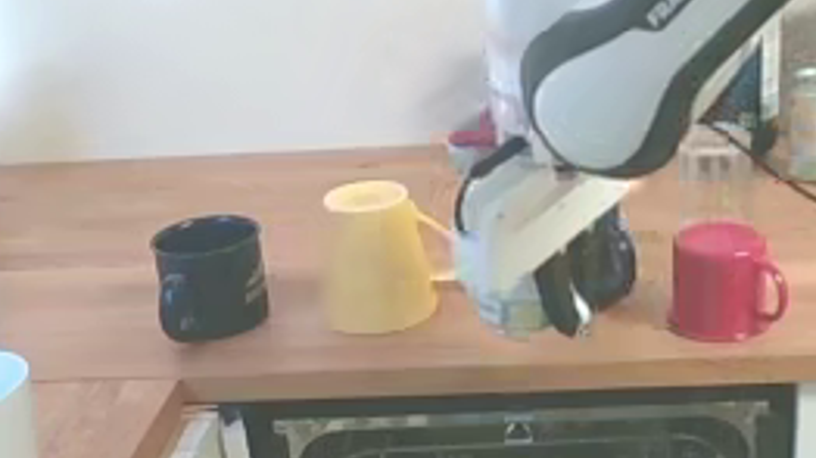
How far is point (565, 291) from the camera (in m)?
0.917
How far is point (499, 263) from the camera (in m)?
0.829
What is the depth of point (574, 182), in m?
0.865
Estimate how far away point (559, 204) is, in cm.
85.6
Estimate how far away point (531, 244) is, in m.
0.848
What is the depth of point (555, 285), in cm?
91.3
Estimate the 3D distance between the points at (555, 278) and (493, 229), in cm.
11.2
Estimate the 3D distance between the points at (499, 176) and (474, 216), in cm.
3.3
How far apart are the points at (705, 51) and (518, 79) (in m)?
0.187
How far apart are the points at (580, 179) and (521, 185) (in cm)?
7.0
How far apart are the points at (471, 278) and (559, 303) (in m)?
0.114
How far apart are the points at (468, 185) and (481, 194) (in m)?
0.011
